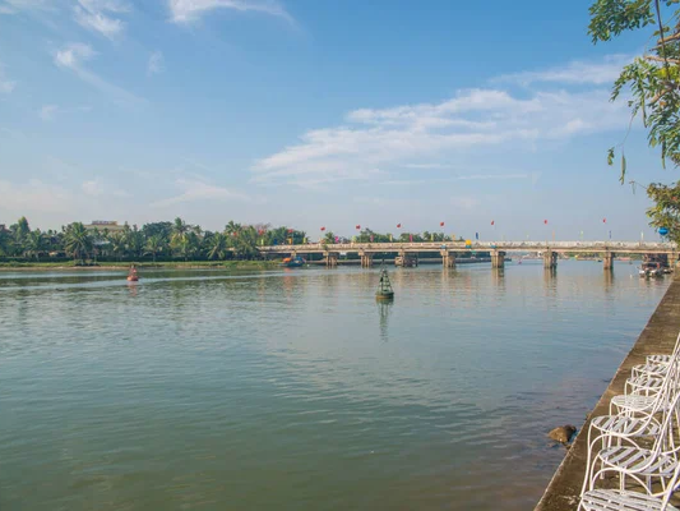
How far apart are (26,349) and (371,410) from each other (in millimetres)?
18304

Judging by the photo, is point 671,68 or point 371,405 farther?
point 371,405

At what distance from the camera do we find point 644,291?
59163 millimetres

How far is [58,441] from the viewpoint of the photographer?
485 inches

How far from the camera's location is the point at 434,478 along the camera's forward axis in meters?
9.98

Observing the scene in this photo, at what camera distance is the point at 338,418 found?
13688mm

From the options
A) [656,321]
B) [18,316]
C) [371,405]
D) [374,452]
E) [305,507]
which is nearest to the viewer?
[305,507]

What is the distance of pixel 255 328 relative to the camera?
100 ft

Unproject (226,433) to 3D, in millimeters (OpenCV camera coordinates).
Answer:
(-2729, 4280, 12674)

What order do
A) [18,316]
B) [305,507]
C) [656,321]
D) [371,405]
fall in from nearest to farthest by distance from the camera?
[305,507]
[371,405]
[656,321]
[18,316]

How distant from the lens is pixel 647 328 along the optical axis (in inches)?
867

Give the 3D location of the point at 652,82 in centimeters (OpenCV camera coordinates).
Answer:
(662, -366, 1110)

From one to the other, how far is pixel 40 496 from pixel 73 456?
72.2 inches

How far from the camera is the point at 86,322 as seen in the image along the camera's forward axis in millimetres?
33664

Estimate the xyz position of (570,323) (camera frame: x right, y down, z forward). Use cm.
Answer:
(1409, 416, 3201)

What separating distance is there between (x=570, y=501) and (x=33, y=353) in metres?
23.5

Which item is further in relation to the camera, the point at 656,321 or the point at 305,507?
the point at 656,321

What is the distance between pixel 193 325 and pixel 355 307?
15.5 metres

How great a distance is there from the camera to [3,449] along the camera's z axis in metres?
11.9

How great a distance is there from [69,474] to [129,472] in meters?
1.16

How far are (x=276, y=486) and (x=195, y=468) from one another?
188cm

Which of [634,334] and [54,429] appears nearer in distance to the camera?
[54,429]

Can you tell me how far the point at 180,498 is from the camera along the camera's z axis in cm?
937
